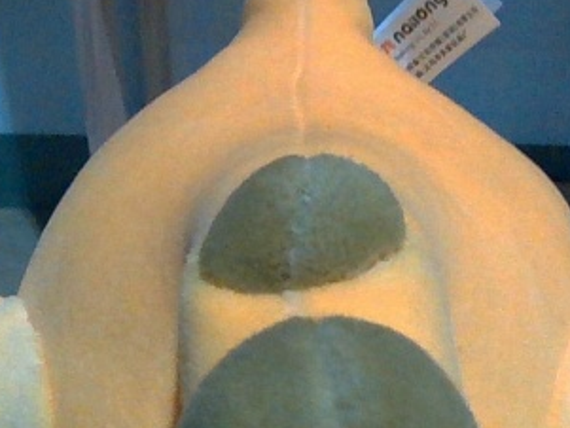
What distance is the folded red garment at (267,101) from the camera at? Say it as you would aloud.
not found
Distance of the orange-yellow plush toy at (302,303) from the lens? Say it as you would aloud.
seven centimetres
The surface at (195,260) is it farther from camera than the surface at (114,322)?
no
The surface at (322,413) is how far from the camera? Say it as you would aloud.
six centimetres
